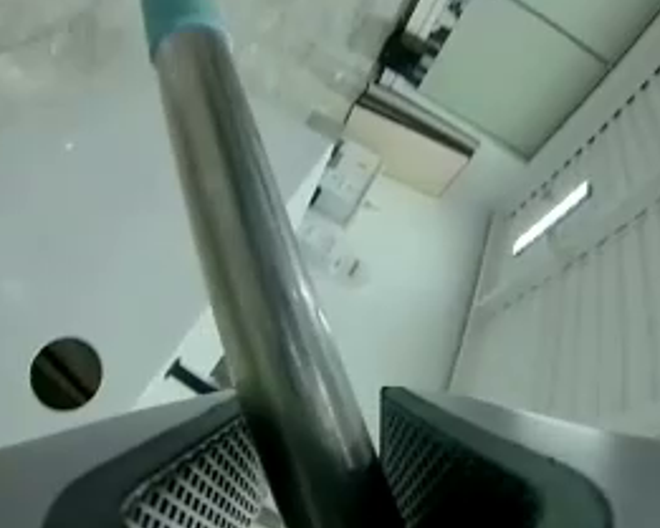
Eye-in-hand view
Input: i need the depth for the silver pole at [249, 301]
Spell it out.
Output: Ten centimetres.
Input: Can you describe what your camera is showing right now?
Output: My gripper's two textured fingers are around a shiny metal pole with a teal end, with a pale surface, a white wall and a lit ceiling light seen at a tilt behind it.
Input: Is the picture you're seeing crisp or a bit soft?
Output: A bit soft and blurry
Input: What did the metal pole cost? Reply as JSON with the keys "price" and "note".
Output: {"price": null, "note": "I can't tell the price from the photo."}
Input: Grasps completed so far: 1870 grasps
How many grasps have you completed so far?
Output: 1870 grasps
